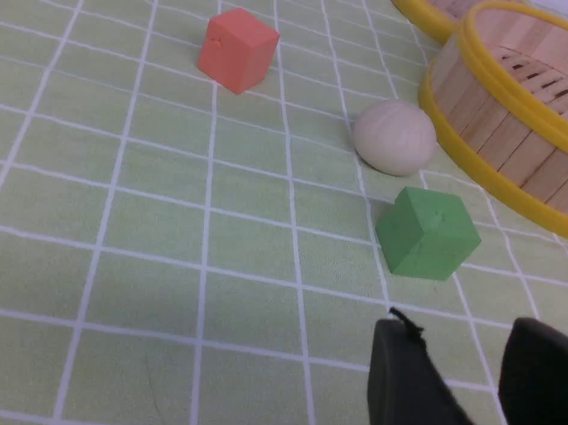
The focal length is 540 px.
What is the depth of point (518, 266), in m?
0.346
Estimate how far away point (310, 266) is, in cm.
28.2
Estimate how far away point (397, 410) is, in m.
0.078
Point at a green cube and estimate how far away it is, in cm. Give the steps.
Location: (427, 232)
Opposite edges: (375, 226), (480, 243)
Size in the image = sqrt((480 - 375)^2 + (243 - 226)^2) = 106 px
Actual size ≈ 5.7 cm
Distance from the camera = focal length * actual size / size in the image = 540 * 5.7 / 106 = 29.0 cm
